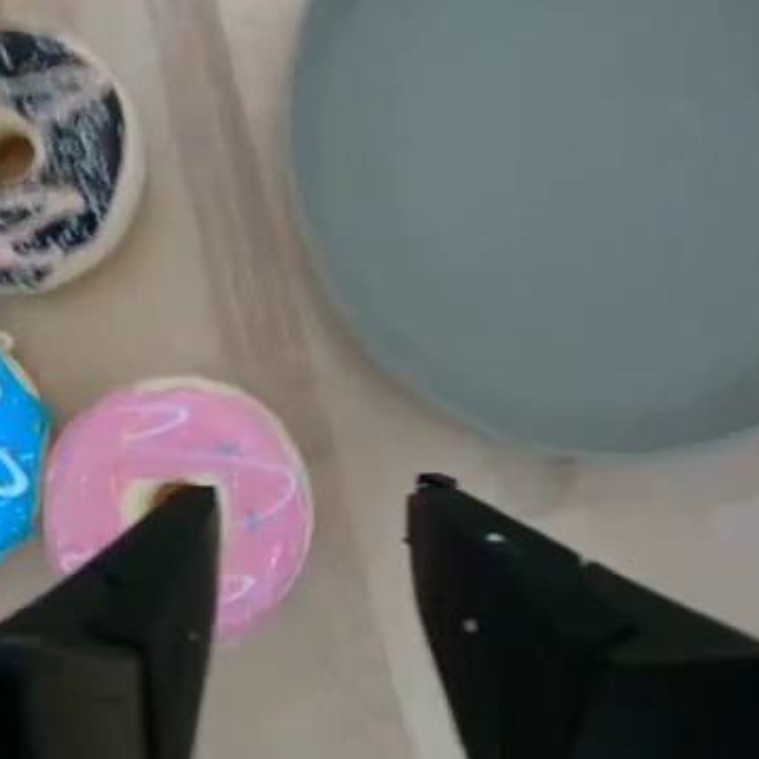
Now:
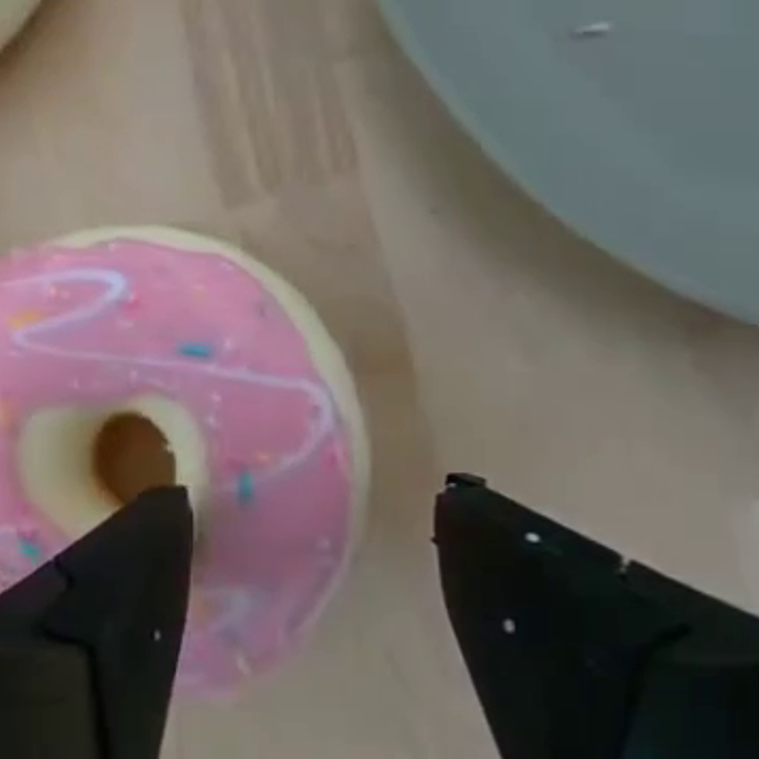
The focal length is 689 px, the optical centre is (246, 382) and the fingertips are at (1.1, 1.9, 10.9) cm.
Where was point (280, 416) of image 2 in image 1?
[270, 484]
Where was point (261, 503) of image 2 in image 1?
[259, 531]
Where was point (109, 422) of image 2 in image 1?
[173, 489]
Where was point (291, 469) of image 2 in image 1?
[276, 512]
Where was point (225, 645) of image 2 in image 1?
[241, 606]
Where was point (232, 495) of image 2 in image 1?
[243, 526]
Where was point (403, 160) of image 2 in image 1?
[330, 342]
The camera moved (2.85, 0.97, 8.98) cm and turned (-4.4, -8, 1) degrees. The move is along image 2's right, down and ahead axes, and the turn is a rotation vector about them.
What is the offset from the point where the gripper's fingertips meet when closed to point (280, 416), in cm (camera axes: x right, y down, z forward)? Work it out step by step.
In image 1: (270, 484)
Lens distortion: small
Corrected for the turn = (270, 484) rotated by (4.4, 8, -1) degrees = (368, 430)
Parallax in x = 368 - 280 = 88 px
Pixels from centre = 368 - 246 = 122 px
Depth = (focal length × move right - pixels from centre × move ahead) / parallax = (689 × 2.85 - 122 × 8.98) / 88 = (1963.65 - 1095.56) / 88 = 868.09 / 88 = 9.9 cm
Right of the camera = (x - centre x) × depth / focal length = (280 - 246) × 9.9 / 689 = 0.5 cm
Down from the camera = (y - centre y) × depth / focal length = (416 - 382) × 9.9 / 689 = 0.5 cm
From the fingertips = (right, down, depth) - fingertips = (0.5, 0.5, 9.9) - (1.1, 1.9, 10.9) = (-0.6, -1.4, -1.0) cm
Would the fingertips close on that exact spot? maybe
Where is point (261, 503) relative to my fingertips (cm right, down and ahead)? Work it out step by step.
In image 1: (259, 531)
Lens distortion: small
Corrected for the turn = (259, 531) rotated by (4.4, 8, -1) degrees = (357, 477)
Parallax in x = 357 - 261 = 96 px
Pixels from centre = 357 - 246 = 111 px
Depth = (focal length × move right - pixels from centre × move ahead) / parallax = (689 × 2.85 - 111 × 8.98) / 96 = (1963.65 - 996.78) / 96 = 966.87 / 96 = 10.1 cm
Right of the camera = (x - centre x) × depth / focal length = (261 - 246) × 10.1 / 689 = 0.2 cm
Down from the camera = (y - centre y) × depth / focal length = (503 - 382) × 10.1 / 689 = 1.8 cm
From the fingertips = (right, down, depth) - fingertips = (0.2, 1.8, 10.1) - (1.1, 1.9, 10.9) = (-0.9, -0.1, -0.8) cm
Would the fingertips close on that exact spot? yes
